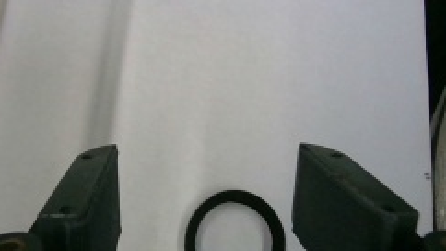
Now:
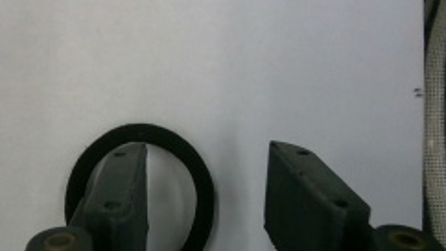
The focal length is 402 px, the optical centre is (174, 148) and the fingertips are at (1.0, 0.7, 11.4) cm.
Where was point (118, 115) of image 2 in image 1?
[219, 184]
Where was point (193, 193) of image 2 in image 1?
[270, 238]
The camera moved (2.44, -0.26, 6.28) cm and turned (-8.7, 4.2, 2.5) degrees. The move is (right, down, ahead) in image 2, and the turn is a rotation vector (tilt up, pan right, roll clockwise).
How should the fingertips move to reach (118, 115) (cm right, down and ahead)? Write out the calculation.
Same point in image 1: (219, 184)
Lens distortion: small
Without the rotation = (219, 184) rotated by (8.7, -4.2, -2.5) degrees = (189, 121)
Shift in x = 189 - 118 = 71 px
Pixels from centre = 189 - 174 = 15 px
Depth = (focal length * move right - pixels from centre * move ahead) / shift = (402 * 2.44 - 15 * 6.28) / 71 = (980.88 - 94.2) / 71 = 886.68 / 71 = 12.5 cm
Right of the camera = (x - centre x) * depth / focal length = (118 - 174) * 12.5 / 402 = -1.7 cm
Down from the camera = (y - centre y) * depth / focal length = (115 - 148) * 12.5 / 402 = -1.0 cm
Offset = (right, down, depth) - fingertips = (-1.7, -1.0, 12.5) - (1.0, 0.7, 11.4) = (-2.7, -1.7, 1.1) cm
Is that point where the fingertips would close? no
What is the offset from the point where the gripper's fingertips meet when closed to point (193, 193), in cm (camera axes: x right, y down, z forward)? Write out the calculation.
Same point in image 1: (270, 238)
Lens distortion: small
Without the rotation = (270, 238) rotated by (8.7, -4.2, -2.5) degrees = (240, 171)
Shift in x = 240 - 193 = 47 px
Pixels from centre = 240 - 174 = 66 px
Depth = (focal length * move right - pixels from centre * move ahead) / shift = (402 * 2.44 - 66 * 6.28) / 47 = (980.88 - 414.48) / 47 = 566.4 / 47 = 12.1 cm
Right of the camera = (x - centre x) * depth / focal length = (193 - 174) * 12.1 / 402 = 0.6 cm
Down from the camera = (y - centre y) * depth / focal length = (193 - 148) * 12.1 / 402 = 1.4 cm
Offset = (right, down, depth) - fingertips = (0.6, 1.4, 12.1) - (1.0, 0.7, 11.4) = (-0.4, 0.7, 0.7) cm
Is that point where the fingertips would close? maybe
